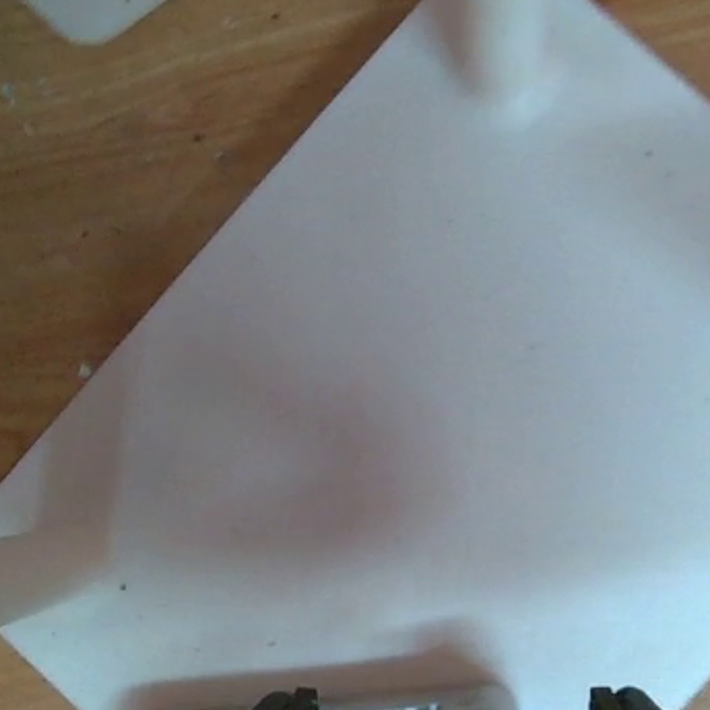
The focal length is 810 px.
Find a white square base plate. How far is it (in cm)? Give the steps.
Location: (461, 422)
Endpoints: (211, 244), (704, 680)
Size in pixels = √((704 − 211)² + (680 − 244)²) = 658 px
Physical size ≈ 11.9 cm
Depth = focal length × physical size / size in pixels = 810 × 11.9 / 658 = 14.6 cm
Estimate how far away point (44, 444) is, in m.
0.151
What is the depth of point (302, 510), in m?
0.147
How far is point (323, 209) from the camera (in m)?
0.146
